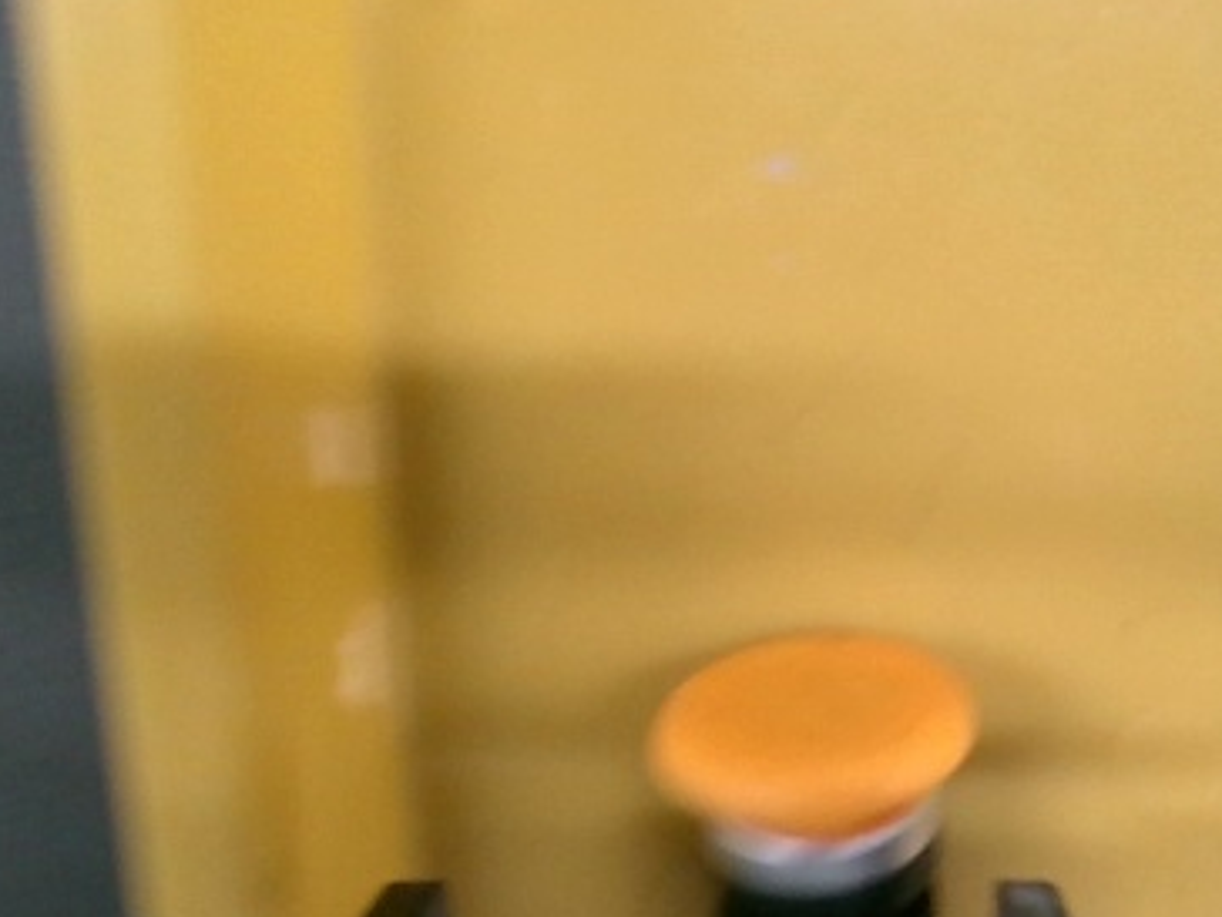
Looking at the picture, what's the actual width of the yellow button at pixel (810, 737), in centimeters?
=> Somewhere near 3.8 centimeters.
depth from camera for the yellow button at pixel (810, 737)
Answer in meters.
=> Depth: 0.155 meters.
